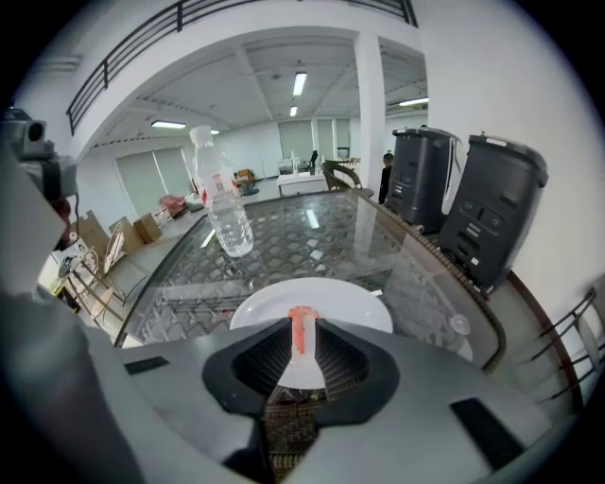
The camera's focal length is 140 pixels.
If you measured straight from point (x=323, y=131) to point (x=400, y=209) with a ruler, what would you get?
Answer:
507 cm
What's the z-distance of point (x=286, y=244) from the camera?
Answer:
29 cm
is the white plate at (x=355, y=305) more distant from the lens than point (x=323, y=131)
Answer:
no
Is point (x=366, y=175) nearer the camera than point (x=400, y=209), or is it the reverse?
Answer:
point (x=400, y=209)
